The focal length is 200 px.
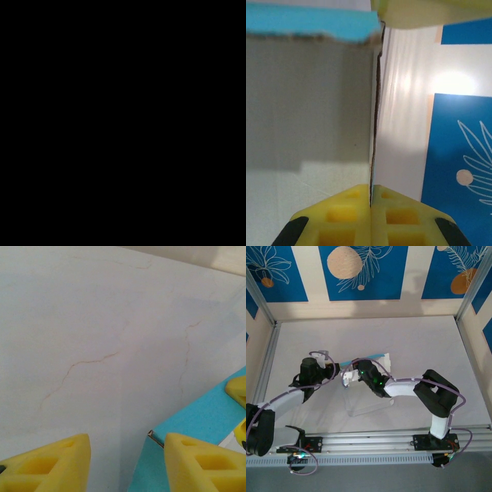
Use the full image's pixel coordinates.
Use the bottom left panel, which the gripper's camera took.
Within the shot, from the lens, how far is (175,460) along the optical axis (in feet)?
0.252

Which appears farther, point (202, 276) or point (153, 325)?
point (202, 276)

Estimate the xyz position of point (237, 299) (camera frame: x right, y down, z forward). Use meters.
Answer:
(0.325, -0.198, 0.564)

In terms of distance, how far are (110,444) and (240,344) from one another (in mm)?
373

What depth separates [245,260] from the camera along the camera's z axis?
2.126 ft

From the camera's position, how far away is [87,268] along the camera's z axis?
0.357m

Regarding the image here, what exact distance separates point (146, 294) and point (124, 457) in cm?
29.9

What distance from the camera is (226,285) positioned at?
1.928 ft

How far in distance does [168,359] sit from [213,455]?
0.252 meters

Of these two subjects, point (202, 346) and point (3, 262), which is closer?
point (3, 262)

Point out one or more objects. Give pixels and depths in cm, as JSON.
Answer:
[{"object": "table", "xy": [62, 323], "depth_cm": 26.9}]

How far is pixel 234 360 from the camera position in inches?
15.36

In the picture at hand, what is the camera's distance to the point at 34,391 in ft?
0.681

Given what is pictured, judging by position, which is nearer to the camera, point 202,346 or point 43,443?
point 43,443

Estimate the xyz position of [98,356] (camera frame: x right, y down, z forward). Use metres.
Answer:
(-0.032, -0.016, 0.263)

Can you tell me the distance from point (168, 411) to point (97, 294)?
0.710ft

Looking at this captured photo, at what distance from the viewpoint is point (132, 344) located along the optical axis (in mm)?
300

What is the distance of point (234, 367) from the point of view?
37.6 centimetres
